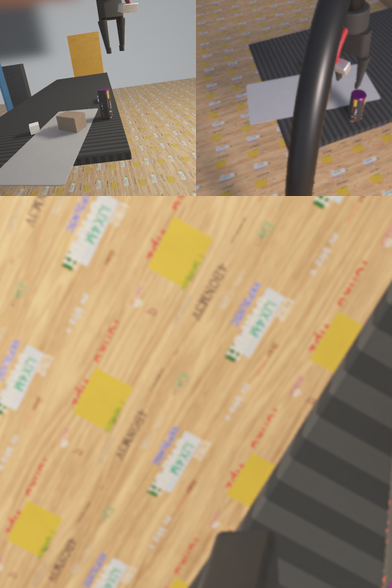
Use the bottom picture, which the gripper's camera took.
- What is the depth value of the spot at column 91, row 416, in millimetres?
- 1467 millimetres
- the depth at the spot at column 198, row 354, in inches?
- 54.9 inches
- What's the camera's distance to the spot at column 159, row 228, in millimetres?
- 1336 millimetres
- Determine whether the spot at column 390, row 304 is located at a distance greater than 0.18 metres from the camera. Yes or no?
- Yes
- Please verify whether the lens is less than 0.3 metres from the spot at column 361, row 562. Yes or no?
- No
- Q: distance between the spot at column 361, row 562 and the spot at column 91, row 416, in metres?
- 1.039 metres
